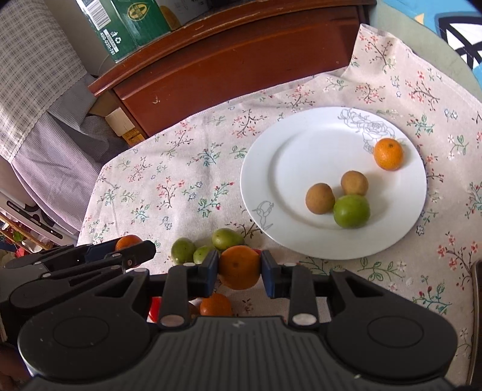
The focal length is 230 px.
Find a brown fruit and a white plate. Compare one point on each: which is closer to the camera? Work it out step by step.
Brown fruit: pixel (320, 198), depth ≈ 18.9 cm
White plate: pixel (312, 147), depth ≈ 25.2 cm
Depths: 18.9 < 25.2
Closer to the camera: brown fruit
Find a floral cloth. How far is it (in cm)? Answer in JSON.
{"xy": [173, 186], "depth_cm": 30.7}
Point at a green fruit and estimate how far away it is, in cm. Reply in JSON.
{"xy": [352, 208], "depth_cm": 16.7}
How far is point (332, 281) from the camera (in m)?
0.08
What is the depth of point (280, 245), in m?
0.20
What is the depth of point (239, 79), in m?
0.33
